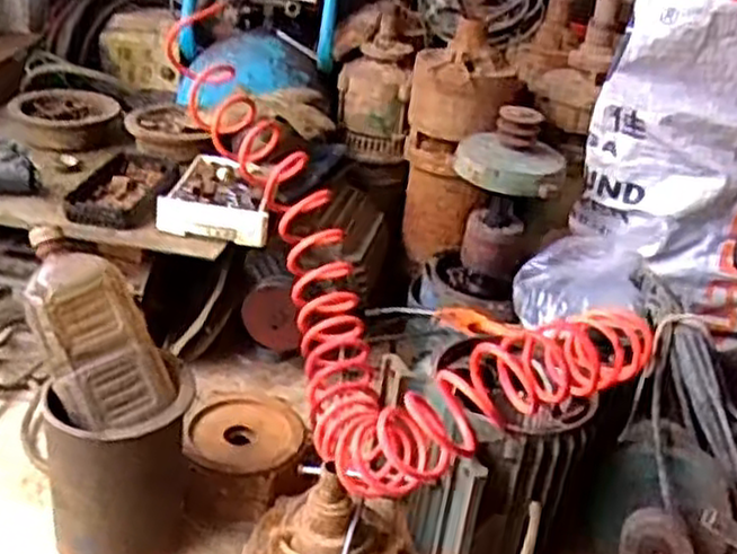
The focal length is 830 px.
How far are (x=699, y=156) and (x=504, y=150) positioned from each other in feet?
0.822

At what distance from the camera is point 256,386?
3.700 feet

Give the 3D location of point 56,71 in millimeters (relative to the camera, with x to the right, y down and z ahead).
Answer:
(-500, -329, 1338)

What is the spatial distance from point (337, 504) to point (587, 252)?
1.514 ft

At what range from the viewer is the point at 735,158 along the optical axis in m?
1.078

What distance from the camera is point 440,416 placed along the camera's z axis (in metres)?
0.789

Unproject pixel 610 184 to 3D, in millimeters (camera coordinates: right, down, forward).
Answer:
(326, -125, 1125)

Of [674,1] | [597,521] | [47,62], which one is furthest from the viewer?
[47,62]

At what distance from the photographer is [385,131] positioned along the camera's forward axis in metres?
1.311

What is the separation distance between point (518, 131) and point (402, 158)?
273mm

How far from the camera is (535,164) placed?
1056mm

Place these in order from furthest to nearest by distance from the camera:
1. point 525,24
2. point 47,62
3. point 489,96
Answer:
point 525,24 > point 47,62 > point 489,96

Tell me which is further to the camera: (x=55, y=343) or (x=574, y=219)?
(x=574, y=219)

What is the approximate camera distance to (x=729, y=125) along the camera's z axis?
1046mm

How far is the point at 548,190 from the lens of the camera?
104.7 centimetres

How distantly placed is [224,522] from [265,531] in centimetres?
8.8

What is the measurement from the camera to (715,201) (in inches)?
42.40

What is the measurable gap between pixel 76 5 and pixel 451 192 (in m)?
0.922

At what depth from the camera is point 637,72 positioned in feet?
3.394

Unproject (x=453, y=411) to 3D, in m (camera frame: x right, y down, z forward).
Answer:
(0.077, 0.122, 0.755)

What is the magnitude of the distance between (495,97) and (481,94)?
0.022 metres

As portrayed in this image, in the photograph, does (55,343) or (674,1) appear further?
(674,1)

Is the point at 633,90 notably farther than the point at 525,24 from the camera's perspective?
No
